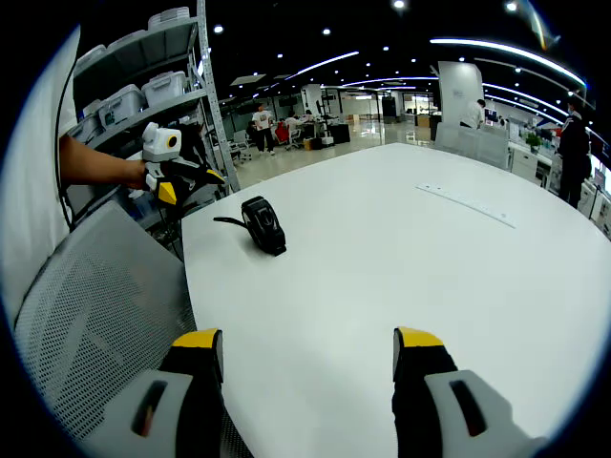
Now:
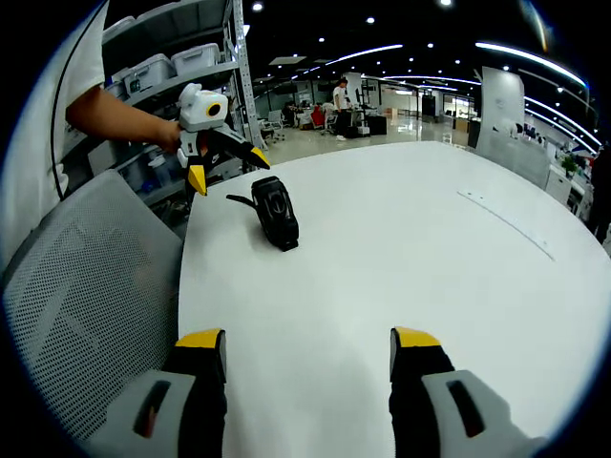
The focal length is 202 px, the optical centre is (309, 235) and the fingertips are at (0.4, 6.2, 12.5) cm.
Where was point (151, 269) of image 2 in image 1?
[158, 289]
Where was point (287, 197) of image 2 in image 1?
[273, 211]
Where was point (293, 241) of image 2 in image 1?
[282, 247]
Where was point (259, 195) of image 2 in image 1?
[249, 212]
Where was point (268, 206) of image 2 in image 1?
[259, 221]
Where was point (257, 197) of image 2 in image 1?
[248, 215]
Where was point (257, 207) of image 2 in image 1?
[247, 223]
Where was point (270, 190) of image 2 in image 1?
[259, 207]
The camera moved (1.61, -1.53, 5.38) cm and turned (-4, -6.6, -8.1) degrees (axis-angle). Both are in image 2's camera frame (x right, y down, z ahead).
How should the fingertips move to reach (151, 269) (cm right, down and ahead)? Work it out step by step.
In image 1: (158, 289)
Lens distortion: too large to triangulate
Depth by eye ≈ 22.3 cm
Right of the camera ≈ -22.8 cm
Down from the camera ≈ 4.9 cm
From the fingertips = (right, down, depth) − fingertips = (-22.8, 4.9, 22.3) − (0.4, 6.2, 12.5) = (-23.2, -1.3, 9.8) cm
Would the fingertips close on that exact spot? no
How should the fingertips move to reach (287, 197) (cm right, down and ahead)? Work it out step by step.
In image 1: (273, 211)
Lens distortion: small
Corrected for the turn = (273, 211) rotated by (4, 6.6, 8.1) degrees = (301, 194)
Parallax in x = 301 − 287 = 14 px
Pixels from centre = 301 − 309 = -8 px
Depth = (focal length × move right − pixels from centre × move ahead) ÷ parallax = (202 × 1.61 − (-8) × 5.38) ÷ 14 = (325.22 − (-43.04)) ÷ 14 = 368.26 ÷ 14 = 26.3 cm
Right of the camera ≈ -2.8 cm
Down from the camera ≈ -5.1 cm
From the fingertips = (right, down, depth) − fingertips = (-2.8, -5.1, 26.3) − (0.4, 6.2, 12.5) = (-3.2, -11.3, 13.8) cm
Would the fingertips close on that exact spot? no
